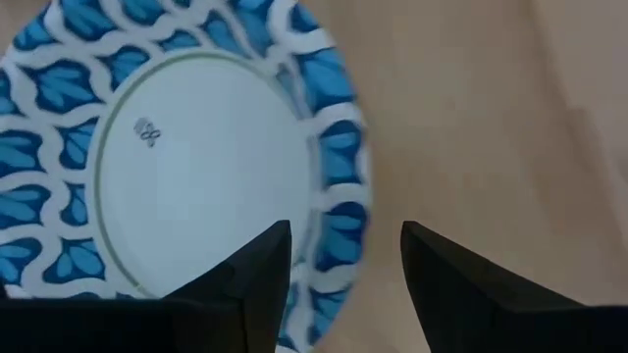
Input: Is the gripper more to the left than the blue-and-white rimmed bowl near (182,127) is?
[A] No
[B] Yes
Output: [A]
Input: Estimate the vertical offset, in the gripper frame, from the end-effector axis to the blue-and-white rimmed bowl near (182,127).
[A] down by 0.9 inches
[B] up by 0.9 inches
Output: [B]
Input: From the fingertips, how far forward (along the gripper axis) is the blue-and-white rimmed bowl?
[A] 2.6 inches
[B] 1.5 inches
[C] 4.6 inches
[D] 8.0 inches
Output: [A]
